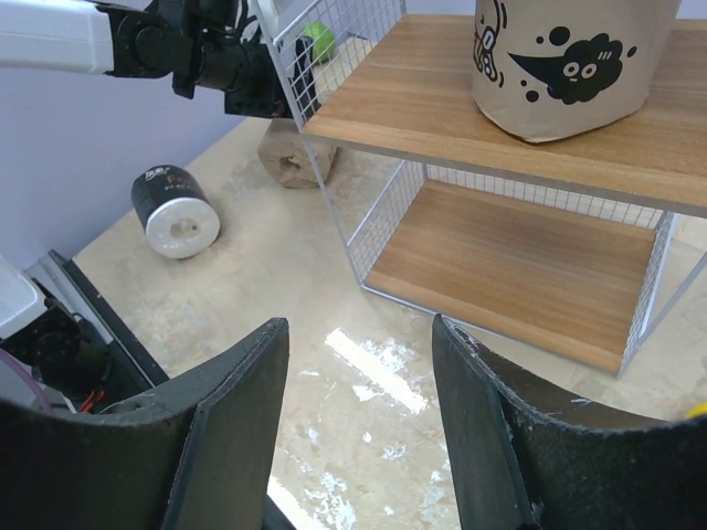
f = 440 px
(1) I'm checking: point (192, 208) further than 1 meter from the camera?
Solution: No.
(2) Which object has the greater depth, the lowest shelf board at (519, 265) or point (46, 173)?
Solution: I'd go with point (46, 173).
